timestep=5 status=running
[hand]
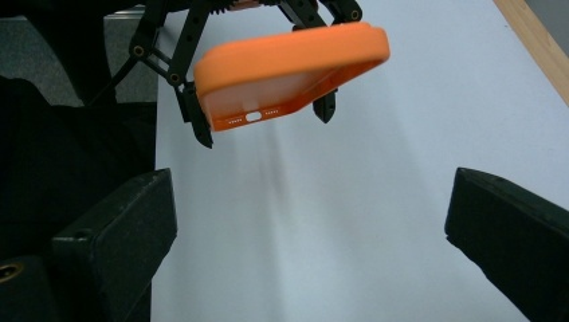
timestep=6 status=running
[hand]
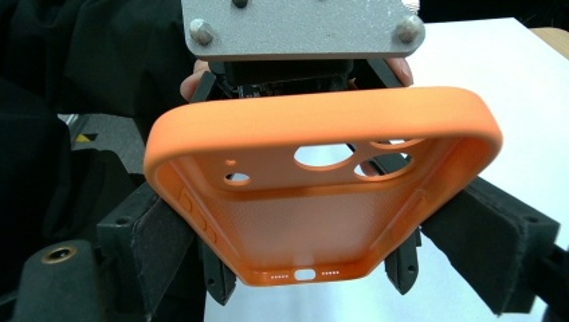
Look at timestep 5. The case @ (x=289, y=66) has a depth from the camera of 10.1 centimeters.
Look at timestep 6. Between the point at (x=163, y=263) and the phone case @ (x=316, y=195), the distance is 4.4 centimeters.
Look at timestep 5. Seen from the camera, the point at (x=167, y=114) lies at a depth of 29.8 centimeters.
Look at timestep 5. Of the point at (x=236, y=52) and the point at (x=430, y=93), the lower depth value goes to the point at (x=236, y=52).
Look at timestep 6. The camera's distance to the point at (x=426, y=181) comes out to 7.8 centimeters.
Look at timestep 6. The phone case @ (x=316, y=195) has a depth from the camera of 8.2 centimeters.
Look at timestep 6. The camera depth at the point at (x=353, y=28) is 7.2 centimeters.
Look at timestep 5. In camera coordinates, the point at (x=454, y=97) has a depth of 35.7 centimeters.
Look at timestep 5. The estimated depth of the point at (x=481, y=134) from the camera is 33.5 centimeters.
